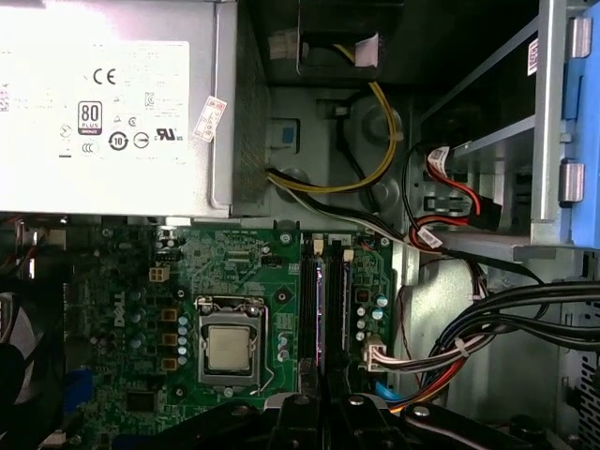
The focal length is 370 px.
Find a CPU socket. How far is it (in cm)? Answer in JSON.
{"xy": [230, 321], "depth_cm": 26.9}
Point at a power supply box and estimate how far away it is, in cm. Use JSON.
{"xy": [127, 112], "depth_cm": 13.0}
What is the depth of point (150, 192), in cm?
13.2
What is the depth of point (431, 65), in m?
0.212
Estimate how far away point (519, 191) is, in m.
0.274
